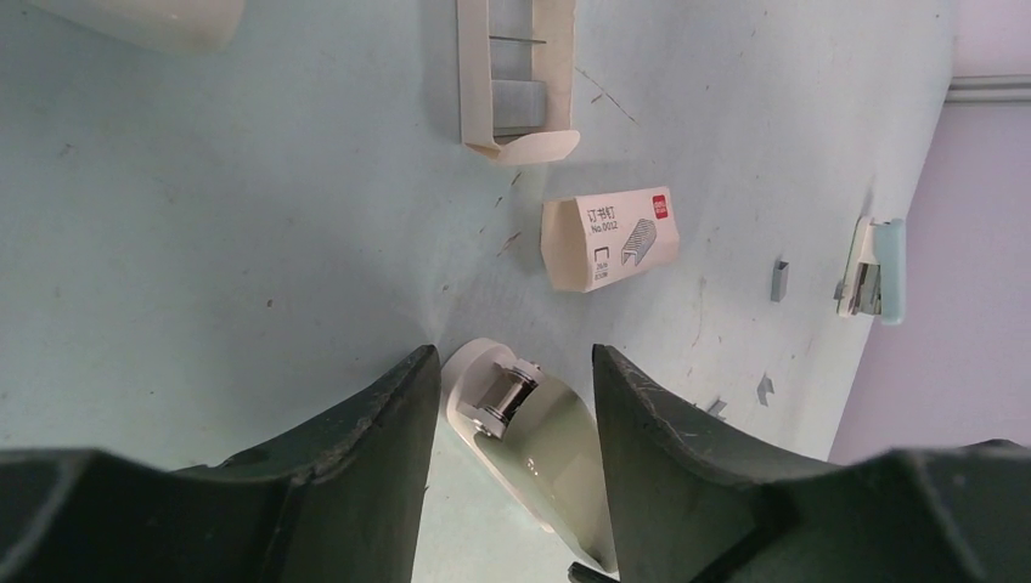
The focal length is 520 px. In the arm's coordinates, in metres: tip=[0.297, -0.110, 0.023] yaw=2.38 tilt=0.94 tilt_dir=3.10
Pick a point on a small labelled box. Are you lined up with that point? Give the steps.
Small labelled box: at (517, 39)
Where the gripper would land if lowered straight down: (474, 339)
Gap right in the image: about 0.017 m
Gap up in the image: about 0.085 m
Image right, in the arm's axes = (cos(yaw), sin(yaw)) = (cos(2.38), sin(2.38)) = (-0.724, 0.690)
Image up, in the arm's axes = (-sin(yaw), cos(yaw)) = (-0.690, -0.724)
Move = gap right * image right + gap up * image up = 0.017 * (-0.724, 0.690) + 0.085 * (-0.690, -0.724) = (-0.071, -0.050) m
New position = tip + move = (0.297, -0.110) + (-0.071, -0.050) = (0.226, -0.160) m
Distance to move = sqrt((-0.071)^2 + (-0.050)^2) = 0.087 m
Lined up (within 0.02 m)? 0.087 >= 0.02, so no
